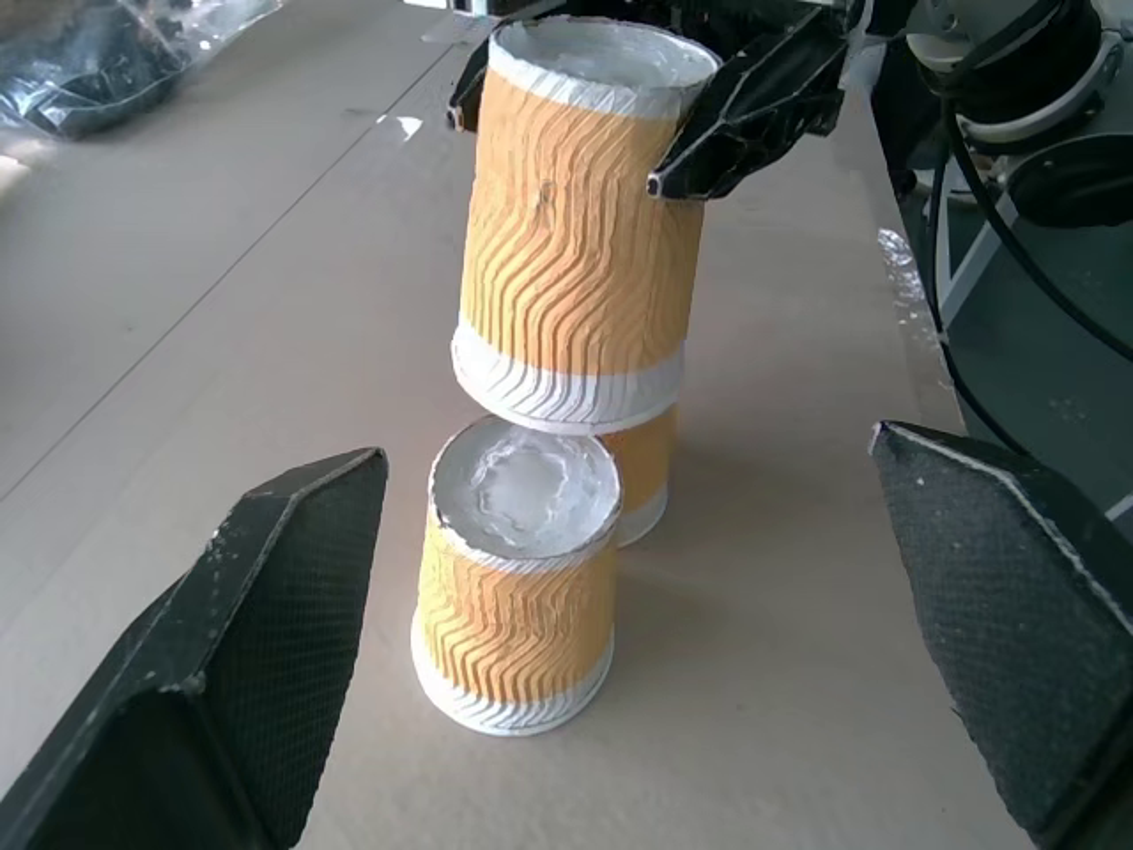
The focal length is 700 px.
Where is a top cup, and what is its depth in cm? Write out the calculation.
Position in the image: (579, 264)
Edges: (470, 213), (698, 240)
Size in the image = sqrt((698 - 470)^2 + (240 - 213)^2) = 230 px
True size ≈ 5.6 cm
Depth = focal length * true size / size in the image = 700 * 5.6 / 230 = 17.0 cm
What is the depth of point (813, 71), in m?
0.159
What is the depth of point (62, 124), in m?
0.439
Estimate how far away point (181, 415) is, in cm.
30.0
